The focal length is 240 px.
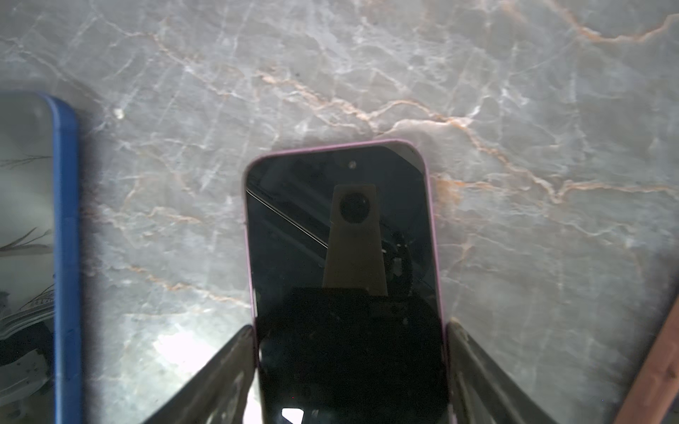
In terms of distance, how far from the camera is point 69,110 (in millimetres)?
95

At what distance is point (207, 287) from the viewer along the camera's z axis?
9.9 centimetres

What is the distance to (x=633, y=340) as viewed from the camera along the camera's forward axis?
0.098 metres

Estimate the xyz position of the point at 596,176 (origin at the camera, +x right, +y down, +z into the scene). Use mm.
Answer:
(104, -11, 100)

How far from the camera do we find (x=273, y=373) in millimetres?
91

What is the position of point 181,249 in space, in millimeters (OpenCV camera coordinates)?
(-70, 18, 100)

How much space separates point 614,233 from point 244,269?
15.4 centimetres

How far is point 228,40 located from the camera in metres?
0.103

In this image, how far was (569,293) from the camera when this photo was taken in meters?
0.099

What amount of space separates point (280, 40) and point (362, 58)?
0.118 ft

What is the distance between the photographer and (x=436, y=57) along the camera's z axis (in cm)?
10.2

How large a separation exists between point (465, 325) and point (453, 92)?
9.1 centimetres

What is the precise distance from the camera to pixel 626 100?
0.101 metres

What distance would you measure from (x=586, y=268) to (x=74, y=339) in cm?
20.6

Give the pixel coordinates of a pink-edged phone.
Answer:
[341,227]
